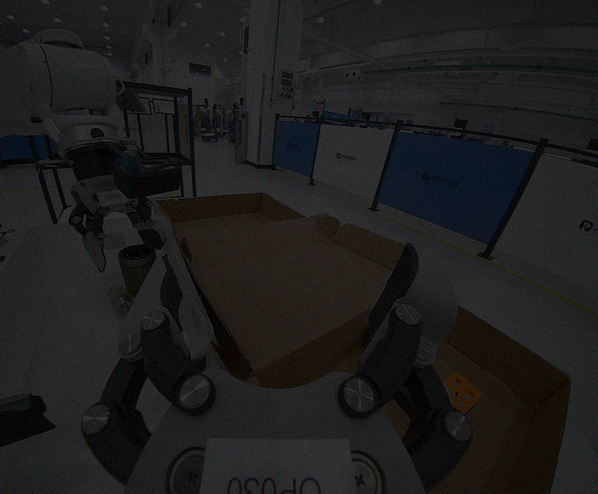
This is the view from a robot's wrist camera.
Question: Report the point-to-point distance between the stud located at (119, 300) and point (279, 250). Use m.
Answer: 0.26 metres

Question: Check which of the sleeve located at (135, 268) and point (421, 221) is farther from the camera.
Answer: point (421, 221)

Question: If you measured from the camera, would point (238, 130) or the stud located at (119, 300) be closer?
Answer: the stud located at (119, 300)

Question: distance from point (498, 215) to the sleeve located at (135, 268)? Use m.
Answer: 3.02 metres

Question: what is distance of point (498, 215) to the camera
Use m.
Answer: 2.16 metres

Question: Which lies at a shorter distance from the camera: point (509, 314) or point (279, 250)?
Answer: point (279, 250)

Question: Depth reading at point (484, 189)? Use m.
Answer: 2.21 metres

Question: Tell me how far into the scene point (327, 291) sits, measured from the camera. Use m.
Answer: 0.33 metres

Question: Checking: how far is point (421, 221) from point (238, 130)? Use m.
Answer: 4.05 metres

